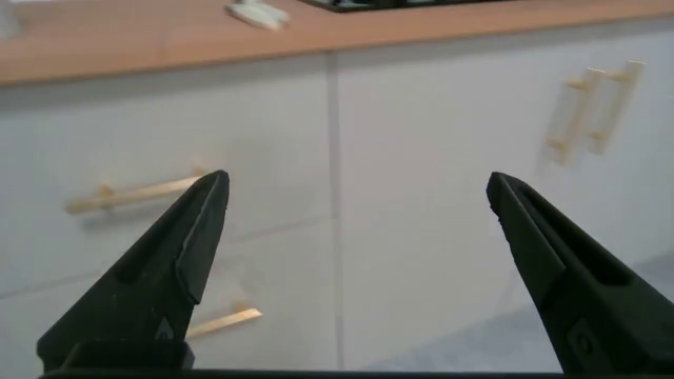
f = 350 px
- Taking 79 cm as the threshold, is the gold drawer handle at pixel (132, 194) beyond it from the camera? (Y/N)
= N.
- ok so the surface at (476, 180) and the surface at (103, 155), which one is further away from the camera in this shot
= surface at (476, 180)
- Who's farther from the camera here, the surface at (217, 108) or the surface at (543, 54)?
= surface at (543, 54)
- For the surface at (548, 85) and the surface at (283, 53), which is farther from the camera?
= surface at (548, 85)
- Please give distance of the gold drawer handle at pixel (132, 194) from the surface at (114, 71). Answer in cm. Number only.
= 12.4
- is the surface at (114, 71) closer than 12 cm to the camera
(Y/N)
= N.
